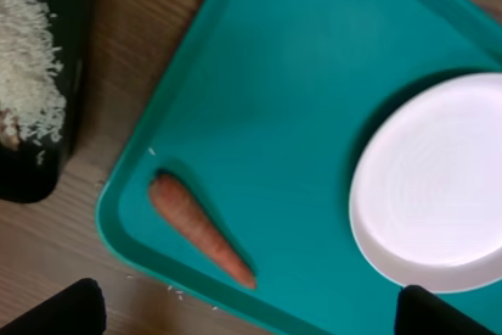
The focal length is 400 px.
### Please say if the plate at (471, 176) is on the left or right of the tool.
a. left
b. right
b

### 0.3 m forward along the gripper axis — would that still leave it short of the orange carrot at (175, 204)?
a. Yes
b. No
b

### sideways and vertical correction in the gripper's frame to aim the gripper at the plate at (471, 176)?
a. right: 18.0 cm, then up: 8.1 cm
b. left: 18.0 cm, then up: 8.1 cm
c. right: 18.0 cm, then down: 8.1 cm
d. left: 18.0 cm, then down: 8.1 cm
c

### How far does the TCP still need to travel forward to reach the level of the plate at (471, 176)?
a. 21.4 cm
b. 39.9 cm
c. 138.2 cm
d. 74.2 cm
a

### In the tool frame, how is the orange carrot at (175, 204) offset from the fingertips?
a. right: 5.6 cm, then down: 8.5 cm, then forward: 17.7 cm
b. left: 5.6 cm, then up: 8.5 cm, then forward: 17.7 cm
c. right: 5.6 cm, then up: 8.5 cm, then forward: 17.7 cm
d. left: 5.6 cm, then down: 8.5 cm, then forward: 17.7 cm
d

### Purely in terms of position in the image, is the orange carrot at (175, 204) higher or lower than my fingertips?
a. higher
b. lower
a

